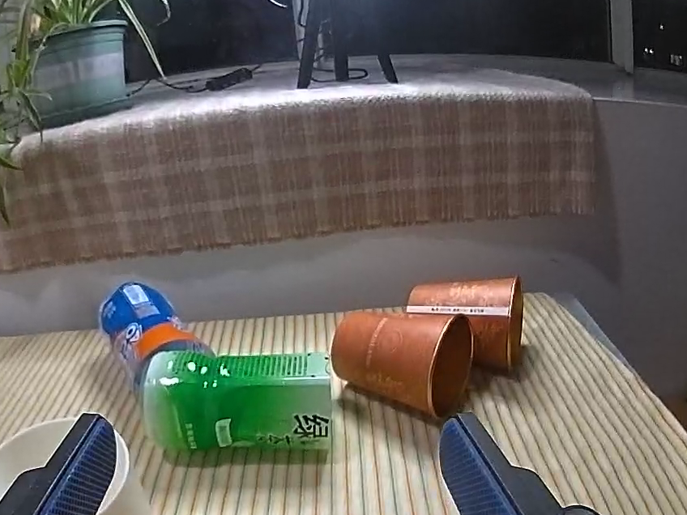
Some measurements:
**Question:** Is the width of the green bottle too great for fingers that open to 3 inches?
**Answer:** Nope.

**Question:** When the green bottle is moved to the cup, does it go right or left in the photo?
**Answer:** Right.

